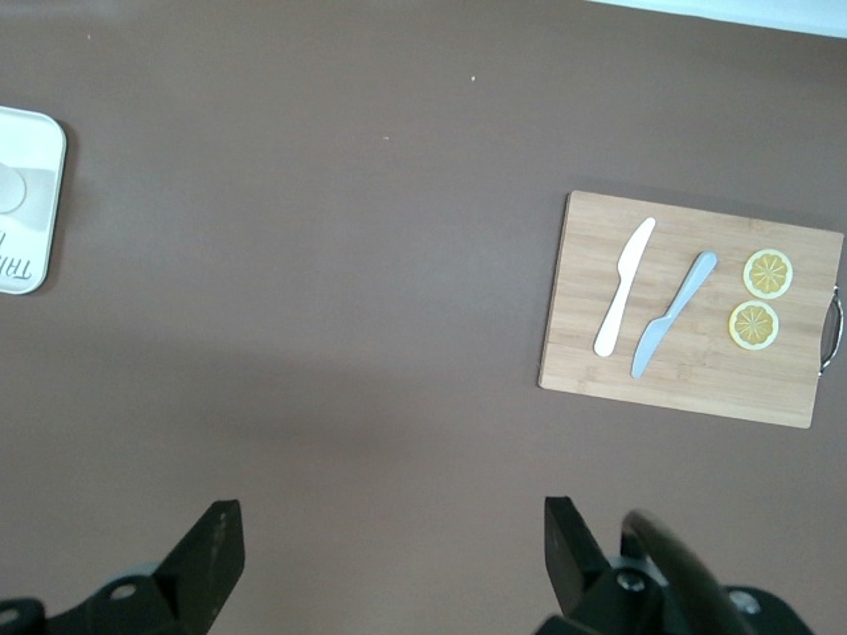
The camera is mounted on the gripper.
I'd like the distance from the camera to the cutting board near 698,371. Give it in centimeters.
About 60.6 cm

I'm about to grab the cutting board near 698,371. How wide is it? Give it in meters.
About 0.325 m

